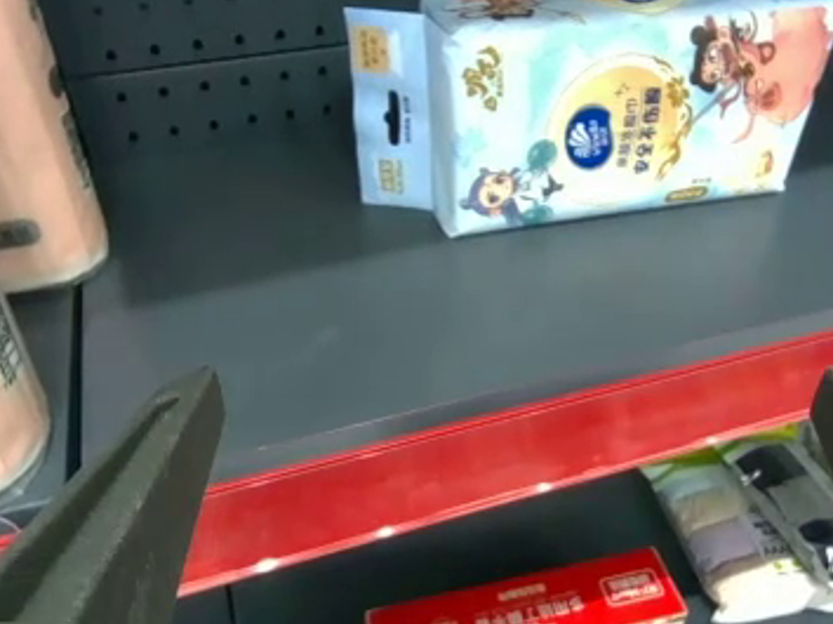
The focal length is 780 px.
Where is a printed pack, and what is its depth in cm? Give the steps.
Location: (598, 109)
Edges: (356, 111), (808, 111)
Apparent size = 808 - 356 = 452 px
True size ~ 24.3 cm
Depth = focal length * true size / apparent size = 780 * 24.3 / 452 = 41.9 cm
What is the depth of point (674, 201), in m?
0.433
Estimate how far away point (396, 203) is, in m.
0.444
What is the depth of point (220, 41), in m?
0.476
